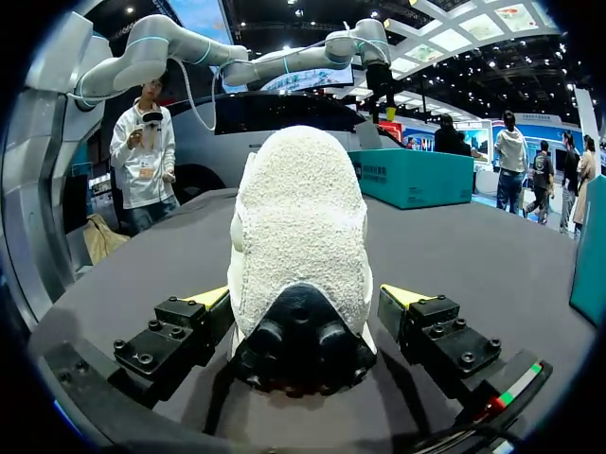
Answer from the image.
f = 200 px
Work out how far the surface at column 413, row 183 is from the camera's viewpoint. Answer in a sentence.
Answer:
The camera is separated from the surface at column 413, row 183 by 41.3 cm.
Need depth of the surface at column 174, row 127 from the camera. Answer in a sentence.
Answer:
The estimated depth of the surface at column 174, row 127 from the camera is 207.9 cm.
How far is the surface at column 276, row 276 from where the picture was taken? Answer in a sentence.
Answer:
Seen from the camera, the surface at column 276, row 276 lies at a depth of 6.4 cm.
The surface at column 179, row 156 or the surface at column 271, row 185, farther from camera? Answer in a sentence.
Answer:
Comparing how far the surface at column 179, row 156 and the surface at column 271, row 185 are from the camera, the farther is the surface at column 179, row 156.
